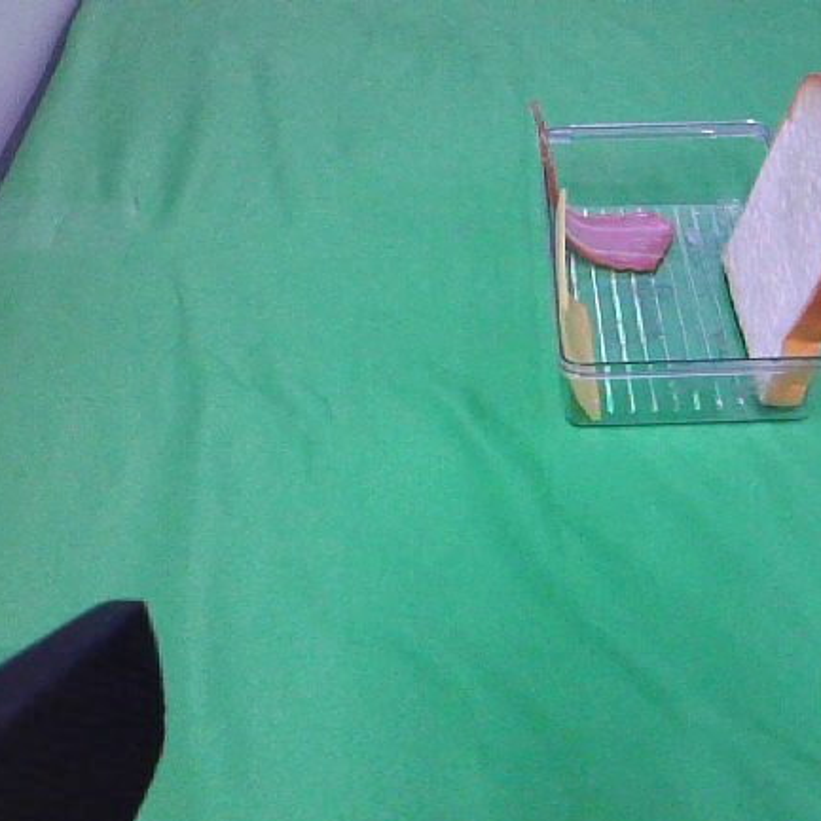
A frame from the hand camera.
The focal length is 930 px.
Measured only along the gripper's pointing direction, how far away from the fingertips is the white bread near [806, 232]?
approximately 31.8 cm
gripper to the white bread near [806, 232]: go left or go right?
right
